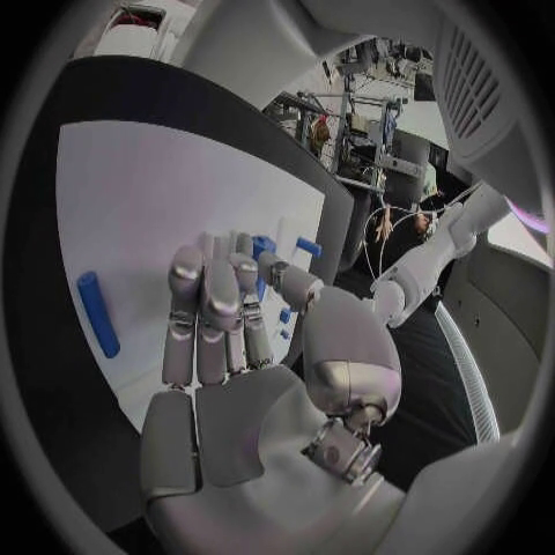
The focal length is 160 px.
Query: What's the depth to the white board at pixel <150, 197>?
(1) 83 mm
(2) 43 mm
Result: (1)
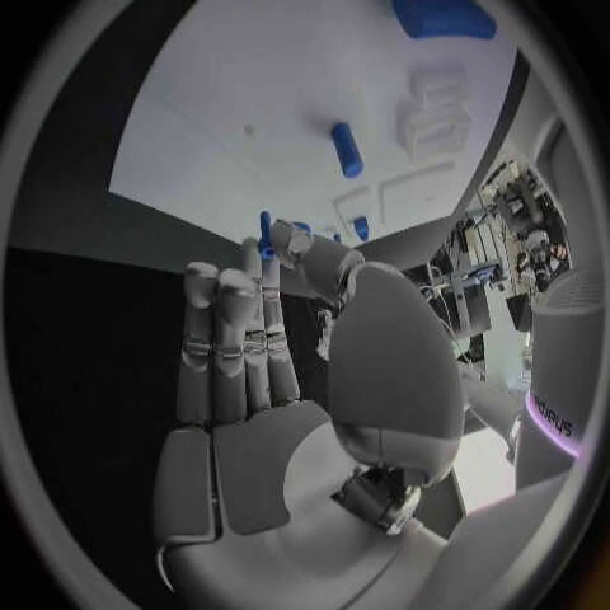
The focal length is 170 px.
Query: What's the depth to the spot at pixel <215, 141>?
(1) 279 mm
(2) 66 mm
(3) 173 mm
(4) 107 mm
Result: (4)
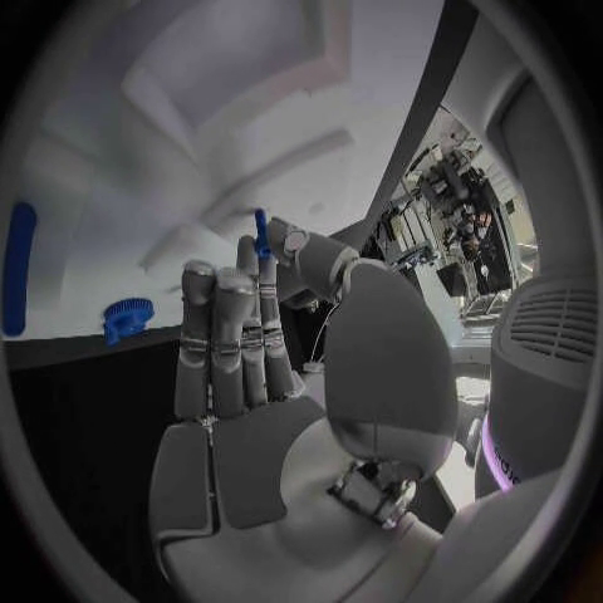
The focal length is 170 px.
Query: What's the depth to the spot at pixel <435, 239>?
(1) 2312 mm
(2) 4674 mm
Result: (1)
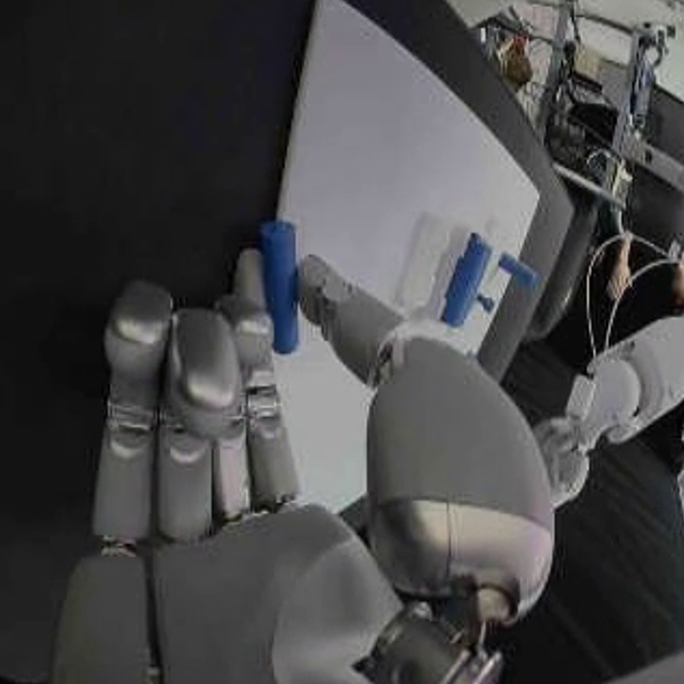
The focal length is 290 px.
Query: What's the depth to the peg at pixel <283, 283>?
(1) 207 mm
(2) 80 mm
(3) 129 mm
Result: (3)
